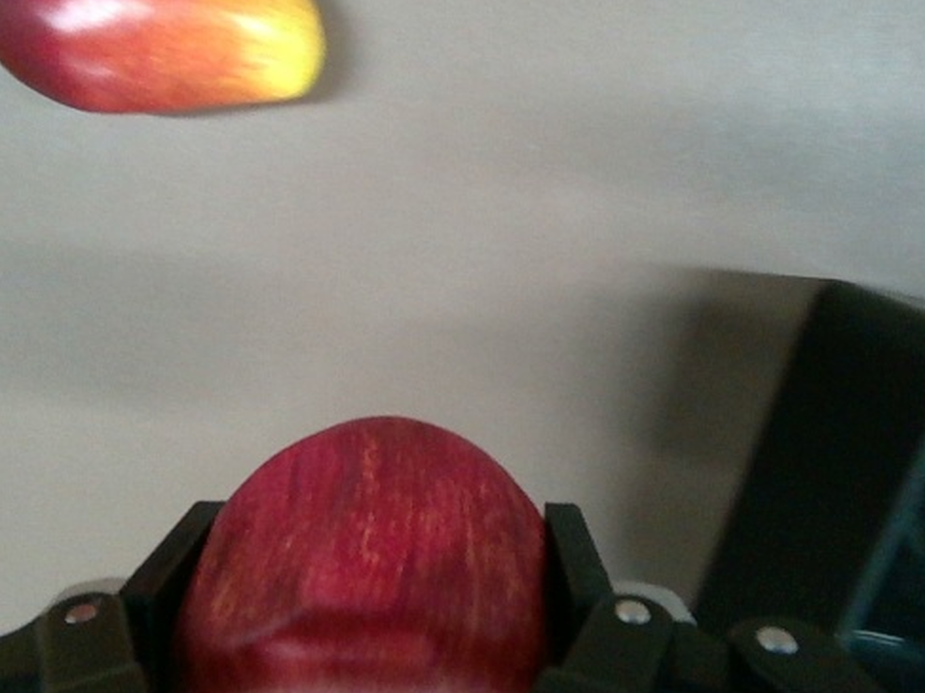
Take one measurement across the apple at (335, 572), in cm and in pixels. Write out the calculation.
Real span ≈ 5.7 cm
Edges: (194, 572), (544, 572)
Span in pixels = 544 − 194 = 350 px
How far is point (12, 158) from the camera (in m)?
0.304
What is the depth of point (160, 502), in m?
0.346
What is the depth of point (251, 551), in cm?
11.2
